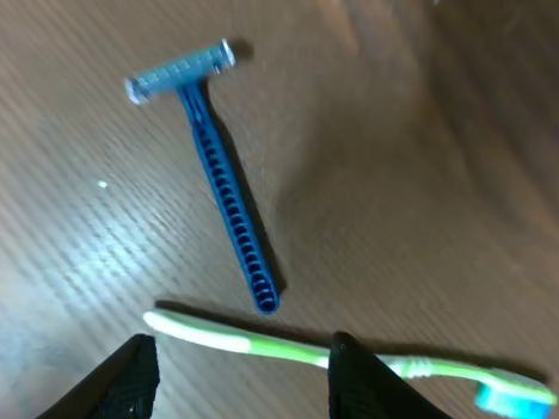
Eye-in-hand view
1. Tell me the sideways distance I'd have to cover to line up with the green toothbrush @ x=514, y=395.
Right: 127 millimeters.
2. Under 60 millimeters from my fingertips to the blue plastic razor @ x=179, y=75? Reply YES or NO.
NO.
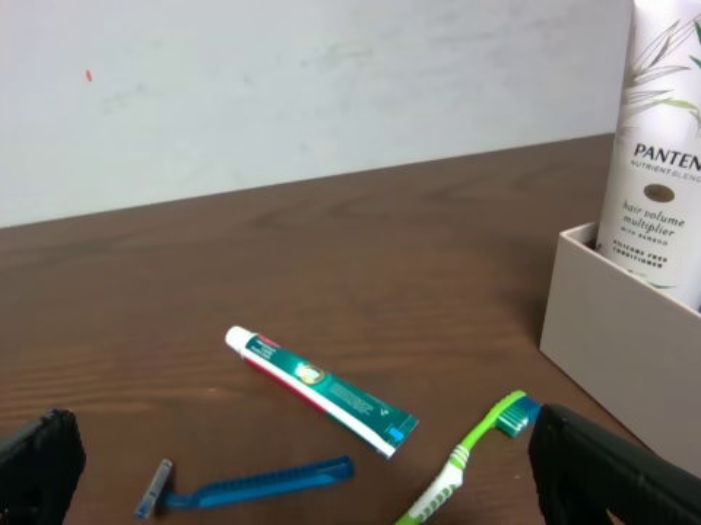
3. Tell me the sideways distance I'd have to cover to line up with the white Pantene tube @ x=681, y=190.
Right: 175 millimeters.
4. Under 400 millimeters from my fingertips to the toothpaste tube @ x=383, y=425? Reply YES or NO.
YES.
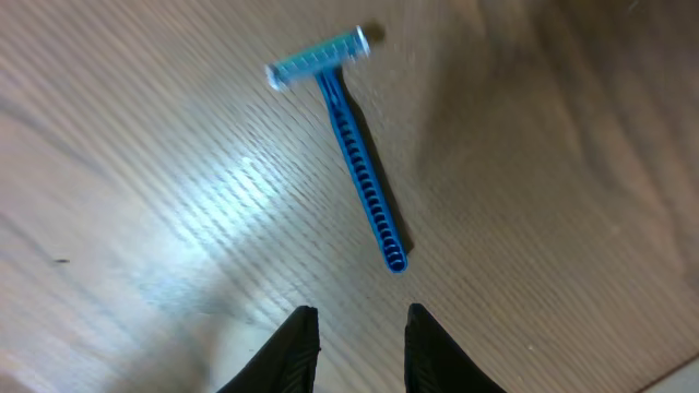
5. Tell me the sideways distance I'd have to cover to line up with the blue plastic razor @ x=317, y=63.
Left: 14 millimeters.
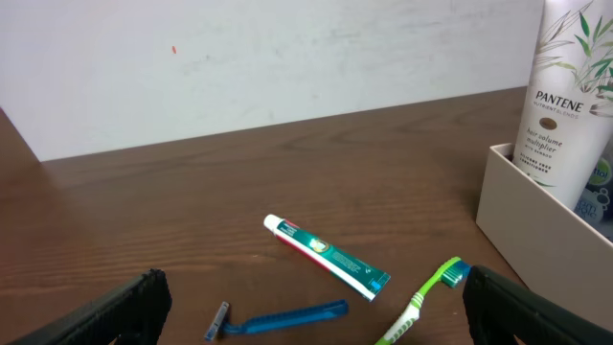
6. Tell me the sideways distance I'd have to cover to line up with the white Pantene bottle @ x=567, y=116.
Right: 176 millimeters.
